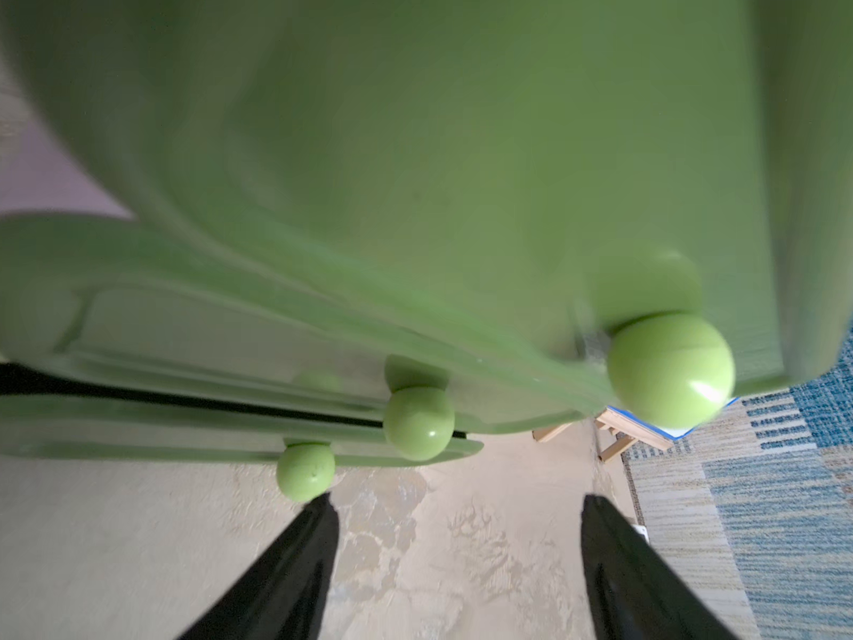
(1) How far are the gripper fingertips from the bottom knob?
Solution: 0.080 m
